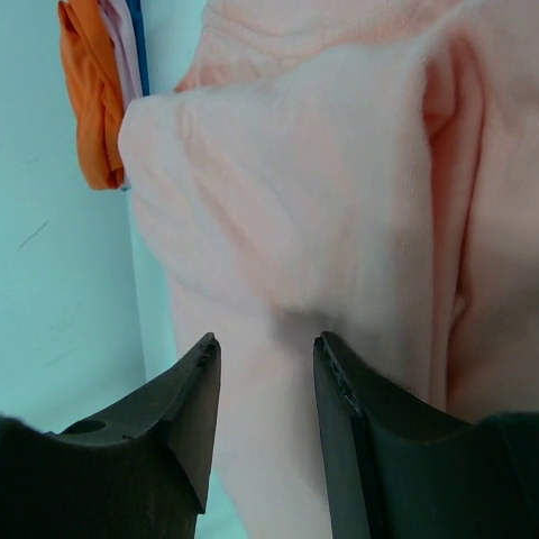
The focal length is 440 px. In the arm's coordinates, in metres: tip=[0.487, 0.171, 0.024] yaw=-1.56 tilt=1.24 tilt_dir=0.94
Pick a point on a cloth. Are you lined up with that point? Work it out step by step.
Cloth: at (392, 174)
Going straight down, the gripper lands at: (302, 335)
Error right in the image ≈ 0.042 m
Error up in the image ≈ 0.056 m
Image right, in the arm's axes = (cos(yaw), sin(yaw)) = (cos(-1.56), sin(-1.56)) = (0.011, -1.000)
Image up, in the arm's axes = (-sin(yaw), cos(yaw)) = (1.000, 0.011)
Move = error right * image right + error up * image up = 0.042 * (0.011, -1.000) + 0.056 * (1.000, 0.011) = (0.056, -0.041) m
New position = tip + move = (0.487, 0.171) + (0.056, -0.041) = (0.543, 0.130) m
Distance to move = sqrt(0.056^2 + (-0.041)^2) = 0.069 m
Lined up (within 0.02 m)? 0.069 >= 0.02, so no
